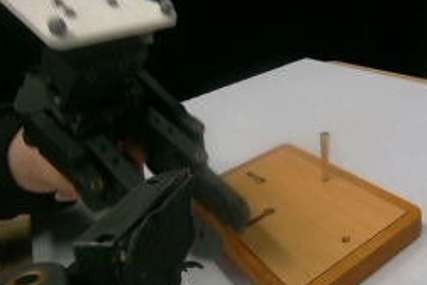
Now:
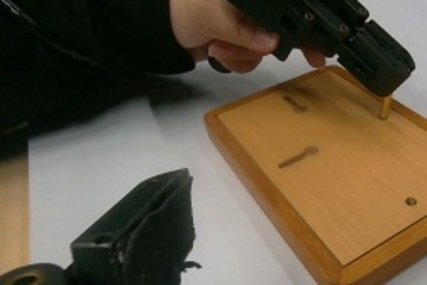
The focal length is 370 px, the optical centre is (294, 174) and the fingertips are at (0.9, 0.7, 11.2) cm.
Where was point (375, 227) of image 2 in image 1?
[318, 262]
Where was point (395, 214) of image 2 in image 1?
[334, 250]
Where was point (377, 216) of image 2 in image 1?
[319, 253]
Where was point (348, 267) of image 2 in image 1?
out of view
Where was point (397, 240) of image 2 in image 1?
[335, 269]
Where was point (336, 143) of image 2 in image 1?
[288, 203]
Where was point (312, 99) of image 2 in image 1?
[269, 172]
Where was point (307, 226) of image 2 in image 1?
[266, 267]
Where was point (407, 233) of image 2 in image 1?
[343, 263]
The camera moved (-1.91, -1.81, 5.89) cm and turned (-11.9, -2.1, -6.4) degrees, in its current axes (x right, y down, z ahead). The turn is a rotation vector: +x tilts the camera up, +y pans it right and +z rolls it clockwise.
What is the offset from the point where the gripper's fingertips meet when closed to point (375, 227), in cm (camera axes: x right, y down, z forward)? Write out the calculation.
In image 1: (318, 262)
Lens distortion: small
Corrected for the turn = (318, 262) rotated by (11.9, 2.1, 6.4) degrees = (325, 187)
Parallax in x = 325 - 375 = -50 px
Pixels from centre = 325 - 294 = 31 px
Depth = (focal length · move right - pixels from centre · move ahead) / parallax = (370 · (-1.91) - 31 · 5.89) / (-50) = (-706.7 - 182.59) / (-50) = -889.29 / (-50) = 17.8 cm
Right of the camera = (x - centre x) · depth / focal length = (375 - 294) · 17.8 / 370 = 3.9 cm
Down from the camera = (y - centre y) · depth / focal length = (227 - 174) · 17.8 / 370 = 2.5 cm
Offset = (right, down, depth) - fingertips = (3.9, 2.5, 17.8) - (0.9, 0.7, 11.2) = (3.0, 1.8, 6.6) cm
Between the fingers? no
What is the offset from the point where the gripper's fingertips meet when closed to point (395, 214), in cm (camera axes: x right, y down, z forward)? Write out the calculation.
In image 1: (334, 250)
Lens distortion: small
Corrected for the turn = (334, 250) rotated by (11.9, 2.1, 6.4) degrees = (342, 177)
Parallax in x = 342 - 395 = -53 px
Pixels from centre = 342 - 294 = 48 px
Depth = (focal length · move right - pixels from centre · move ahead) / parallax = (370 · (-1.91) - 48 · 5.89) / (-53) = (-706.7 - 282.72) / (-53) = -989.42 / (-53) = 18.7 cm
Right of the camera = (x - centre x) · depth / focal length = (395 - 294) · 18.7 / 370 = 5.1 cm
Down from the camera = (y - centre y) · depth / focal length = (214 - 174) · 18.7 / 370 = 2.0 cm
Offset = (right, down, depth) - fingertips = (5.1, 2.0, 18.7) - (0.9, 0.7, 11.2) = (4.2, 1.3, 7.5) cm
Between the fingers? no
